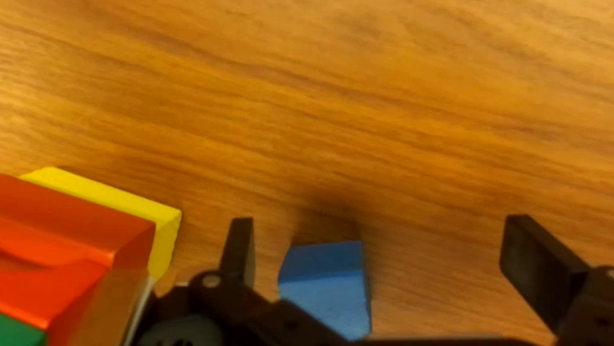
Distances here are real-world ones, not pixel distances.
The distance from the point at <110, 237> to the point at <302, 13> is 102 mm.
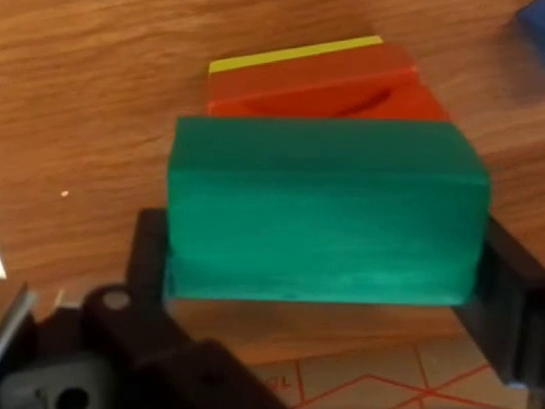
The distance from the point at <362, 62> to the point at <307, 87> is 21 mm.
